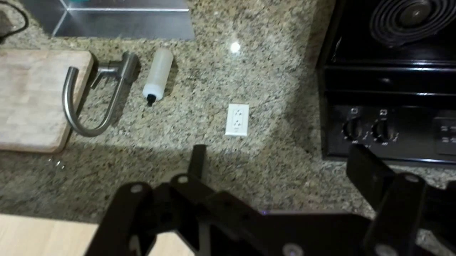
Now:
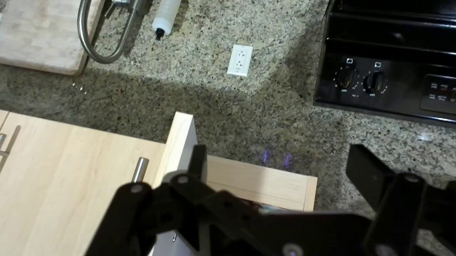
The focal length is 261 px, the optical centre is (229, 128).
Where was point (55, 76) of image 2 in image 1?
[31, 155]
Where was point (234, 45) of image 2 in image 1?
[229, 105]
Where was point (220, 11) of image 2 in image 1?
[211, 72]
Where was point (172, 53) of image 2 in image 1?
[165, 118]
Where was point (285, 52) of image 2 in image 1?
[282, 107]
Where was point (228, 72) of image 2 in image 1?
[227, 133]
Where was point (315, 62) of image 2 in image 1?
[315, 115]
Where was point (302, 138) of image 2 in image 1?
[318, 199]
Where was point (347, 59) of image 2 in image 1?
[352, 110]
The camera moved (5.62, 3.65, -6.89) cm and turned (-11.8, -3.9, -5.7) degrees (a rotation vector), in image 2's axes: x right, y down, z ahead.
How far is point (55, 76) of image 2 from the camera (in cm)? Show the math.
Match in image 1: (31, 155)
Lens distortion: small
With the camera's turn undone = (31, 155) rotated by (11.8, 3.9, 5.7) degrees = (57, 83)
Parallax in y = 83 − 76 = 7 px, too small to triangulate
Depth by eye ≈ 93.6 cm
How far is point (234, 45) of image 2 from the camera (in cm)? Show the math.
Match in image 1: (229, 105)
Lens distortion: small
With the camera's turn undone = (229, 105) rotated by (11.8, 3.9, 5.7) degrees = (252, 50)
Parallax in x = 252 − 234 = 18 px
Pixels from centre = 252 − 229 = 23 px
Depth = (focal length × move right − pixels from centre × move ahead) / parallax = (261 × 5.62 − 23 × (-6.89)) / 18 = (1466.82 − (-158.47)) / 18 = 1625.29 / 18 = 90.3 cm
